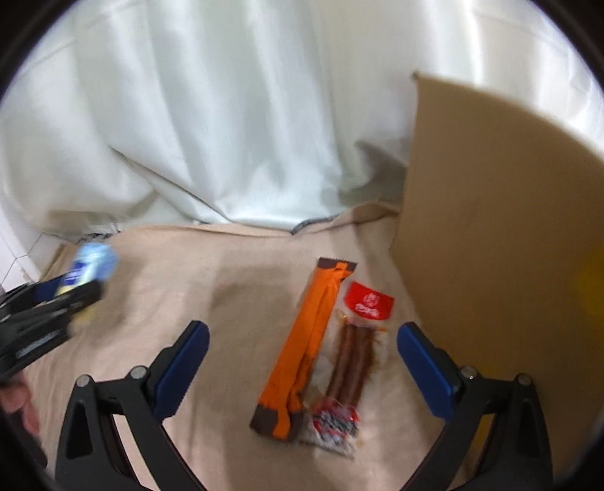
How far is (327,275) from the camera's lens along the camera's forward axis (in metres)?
0.18

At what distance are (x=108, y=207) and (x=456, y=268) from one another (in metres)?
0.40

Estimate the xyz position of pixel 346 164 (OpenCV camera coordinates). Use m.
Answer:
(0.053, -0.112, 0.263)

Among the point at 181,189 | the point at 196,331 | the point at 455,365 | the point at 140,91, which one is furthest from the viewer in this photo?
the point at 181,189

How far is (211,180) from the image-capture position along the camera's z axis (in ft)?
0.79

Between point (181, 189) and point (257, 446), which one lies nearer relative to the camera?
point (257, 446)

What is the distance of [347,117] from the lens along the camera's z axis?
0.682 ft

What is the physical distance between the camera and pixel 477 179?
0.08 m

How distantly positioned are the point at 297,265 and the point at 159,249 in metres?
0.18

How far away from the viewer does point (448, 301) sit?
125 millimetres

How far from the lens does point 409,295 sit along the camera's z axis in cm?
18.3

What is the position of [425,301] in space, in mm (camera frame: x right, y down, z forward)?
(92, 34, 156)

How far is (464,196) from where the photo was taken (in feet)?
0.31

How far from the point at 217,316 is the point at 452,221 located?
187 millimetres

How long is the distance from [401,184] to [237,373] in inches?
10.49

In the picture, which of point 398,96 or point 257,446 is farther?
point 398,96

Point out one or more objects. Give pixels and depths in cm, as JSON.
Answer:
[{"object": "sausage pack", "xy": [349, 366], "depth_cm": 14.1}, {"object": "box", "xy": [491, 246], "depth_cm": 8.1}, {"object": "long snack bar", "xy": [308, 348], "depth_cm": 14.4}]

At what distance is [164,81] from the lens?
149 millimetres
